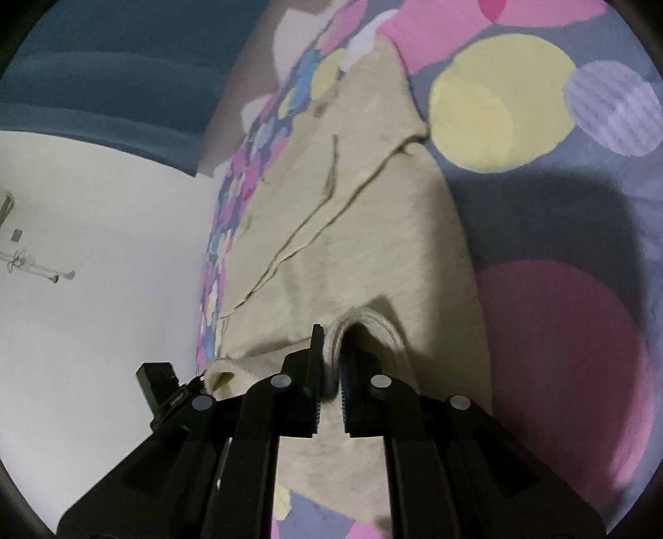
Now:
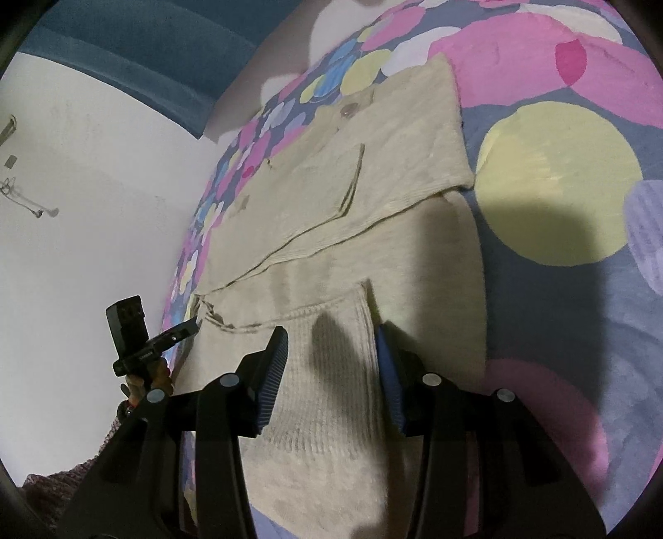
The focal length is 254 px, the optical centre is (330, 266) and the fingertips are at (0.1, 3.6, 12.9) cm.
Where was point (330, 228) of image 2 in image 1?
[322, 212]
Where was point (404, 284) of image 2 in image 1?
[389, 234]
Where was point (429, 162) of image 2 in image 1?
[387, 126]
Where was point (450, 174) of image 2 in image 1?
[404, 129]
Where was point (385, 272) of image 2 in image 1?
[371, 230]
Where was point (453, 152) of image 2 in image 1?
[405, 111]
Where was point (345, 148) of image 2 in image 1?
[323, 143]
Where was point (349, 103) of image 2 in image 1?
[319, 104]
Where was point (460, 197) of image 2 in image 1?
[419, 146]
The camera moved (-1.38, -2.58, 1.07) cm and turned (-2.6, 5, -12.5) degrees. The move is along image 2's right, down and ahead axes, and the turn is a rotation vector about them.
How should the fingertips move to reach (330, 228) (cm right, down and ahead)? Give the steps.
Same point in image 1: (322, 212)
Lens distortion: small
Without the rotation = (322, 212) rotated by (2.6, -5, 12.5) degrees = (313, 197)
Shift in y = 197 - 228 = -31 px
Pixels from centre = 197 - 266 = -69 px
Depth = (focal length · move down - pixels from centre · move ahead) / shift = (254 · (-2.58) - (-69) · 1.07) / (-31) = (-655.32 - (-73.83)) / (-31) = -581.49 / (-31) = 18.8 cm
Right of the camera = (x - centre x) · depth / focal length = (330 - 330) · 18.8 / 254 = 0.0 cm
Down from the camera = (y - centre y) · depth / focal length = (228 - 266) · 18.8 / 254 = -2.8 cm
Offset = (right, down, depth) - fingertips = (0.0, -2.8, 18.8) - (0.1, 3.6, 12.9) = (-0.1, -6.4, 5.9) cm
Between the fingers? no
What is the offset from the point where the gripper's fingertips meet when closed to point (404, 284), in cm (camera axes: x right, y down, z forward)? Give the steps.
Same point in image 1: (389, 234)
Lens distortion: small
Without the rotation = (389, 234) rotated by (2.6, -5, 12.5) degrees = (373, 234)
Shift in y = 234 - 284 = -50 px
Pixels from centre = 234 - 266 = -32 px
Depth = (focal length · move down - pixels from centre · move ahead) / shift = (254 · (-2.58) - (-32) · 1.07) / (-50) = (-655.32 - (-34.24)) / (-50) = -621.08 / (-50) = 12.4 cm
Right of the camera = (x - centre x) · depth / focal length = (404 - 330) · 12.4 / 254 = 3.6 cm
Down from the camera = (y - centre y) · depth / focal length = (284 - 266) · 12.4 / 254 = 0.9 cm
Offset = (right, down, depth) - fingertips = (3.6, 0.9, 12.4) - (0.1, 3.6, 12.9) = (3.5, -2.7, -0.5) cm
Between the fingers? no
